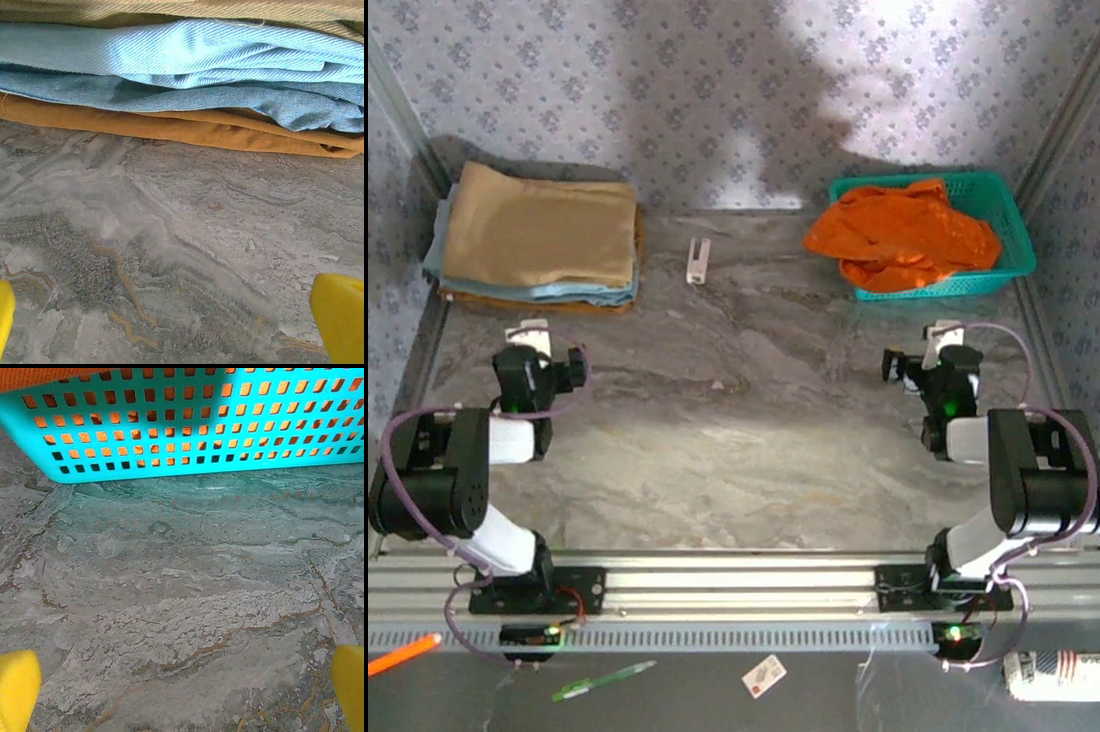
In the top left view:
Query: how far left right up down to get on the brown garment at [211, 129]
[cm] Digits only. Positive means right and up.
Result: (+3.6, +1.7)
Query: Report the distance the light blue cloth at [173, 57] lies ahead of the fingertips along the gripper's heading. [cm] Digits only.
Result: 10.0
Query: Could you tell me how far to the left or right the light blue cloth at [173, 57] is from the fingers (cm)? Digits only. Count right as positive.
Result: +0.8
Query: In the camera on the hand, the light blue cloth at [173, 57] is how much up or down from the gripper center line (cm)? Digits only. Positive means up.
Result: +6.4
